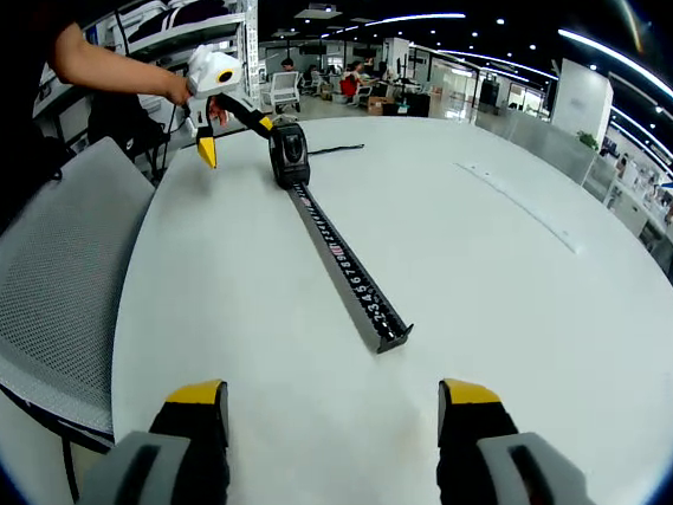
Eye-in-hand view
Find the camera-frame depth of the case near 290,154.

0.318 metres

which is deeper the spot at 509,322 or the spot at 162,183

the spot at 162,183

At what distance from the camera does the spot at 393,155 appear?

0.465 metres

